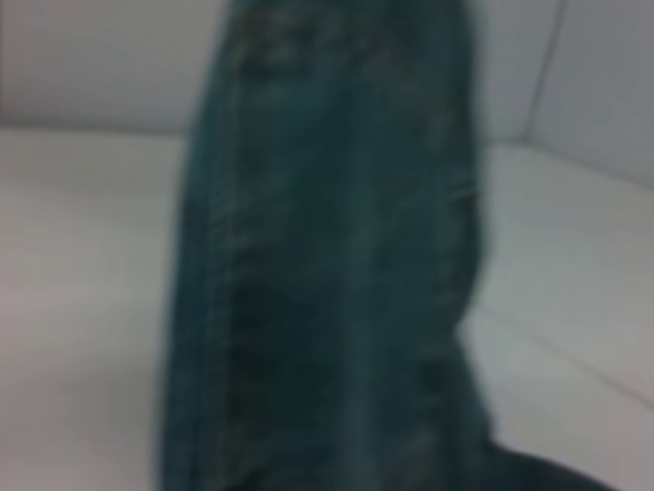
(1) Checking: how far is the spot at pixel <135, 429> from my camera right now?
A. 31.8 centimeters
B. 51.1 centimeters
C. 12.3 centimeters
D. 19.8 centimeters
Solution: A
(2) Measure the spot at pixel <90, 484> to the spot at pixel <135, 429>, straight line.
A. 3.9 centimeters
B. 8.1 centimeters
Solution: A
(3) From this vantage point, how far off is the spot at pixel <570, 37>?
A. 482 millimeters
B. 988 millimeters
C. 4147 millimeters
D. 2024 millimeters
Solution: B
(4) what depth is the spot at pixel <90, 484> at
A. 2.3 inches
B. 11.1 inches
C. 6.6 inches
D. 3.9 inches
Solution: B
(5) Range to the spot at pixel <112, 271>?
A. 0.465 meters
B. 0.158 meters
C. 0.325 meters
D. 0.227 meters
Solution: A
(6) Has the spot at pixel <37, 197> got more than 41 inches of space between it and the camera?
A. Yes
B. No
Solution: B
